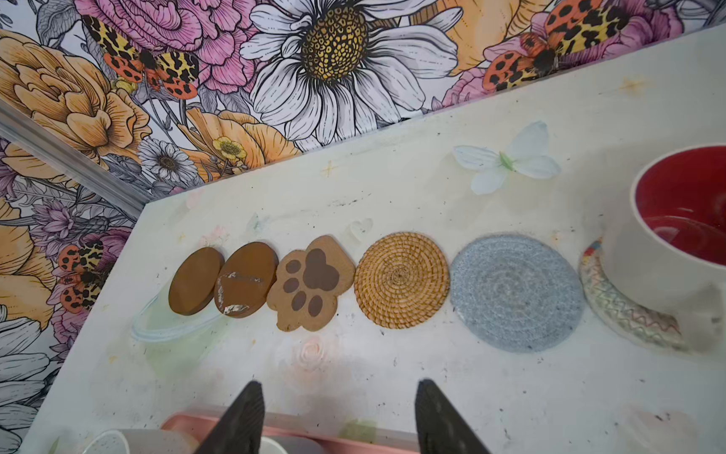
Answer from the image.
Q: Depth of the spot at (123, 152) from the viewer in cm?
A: About 57 cm
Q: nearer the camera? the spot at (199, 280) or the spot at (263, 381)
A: The spot at (263, 381)
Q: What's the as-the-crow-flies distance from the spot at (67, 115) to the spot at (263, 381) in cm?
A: About 61 cm
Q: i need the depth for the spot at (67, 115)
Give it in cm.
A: About 50 cm
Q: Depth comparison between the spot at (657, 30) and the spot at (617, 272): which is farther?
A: The spot at (657, 30)
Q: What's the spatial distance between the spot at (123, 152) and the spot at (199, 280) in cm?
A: About 37 cm
